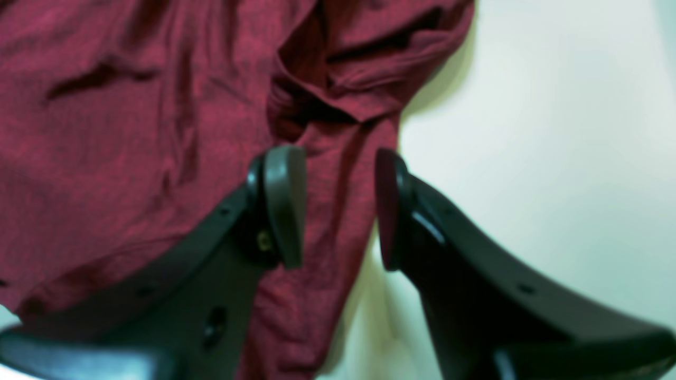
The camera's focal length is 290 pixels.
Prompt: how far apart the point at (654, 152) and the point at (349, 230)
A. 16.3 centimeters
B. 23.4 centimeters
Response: A. 16.3 centimeters

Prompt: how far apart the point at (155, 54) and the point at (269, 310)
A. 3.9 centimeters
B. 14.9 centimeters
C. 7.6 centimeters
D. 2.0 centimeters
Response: B. 14.9 centimeters

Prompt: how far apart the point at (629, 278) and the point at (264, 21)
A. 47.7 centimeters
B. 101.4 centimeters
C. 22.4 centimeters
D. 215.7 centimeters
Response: C. 22.4 centimeters

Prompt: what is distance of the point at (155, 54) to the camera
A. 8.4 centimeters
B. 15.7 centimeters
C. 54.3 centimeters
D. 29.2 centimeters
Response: B. 15.7 centimeters

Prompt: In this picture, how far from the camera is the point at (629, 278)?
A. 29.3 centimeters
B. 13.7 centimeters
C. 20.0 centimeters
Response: B. 13.7 centimeters

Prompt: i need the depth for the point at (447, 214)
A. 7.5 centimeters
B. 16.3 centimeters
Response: A. 7.5 centimeters

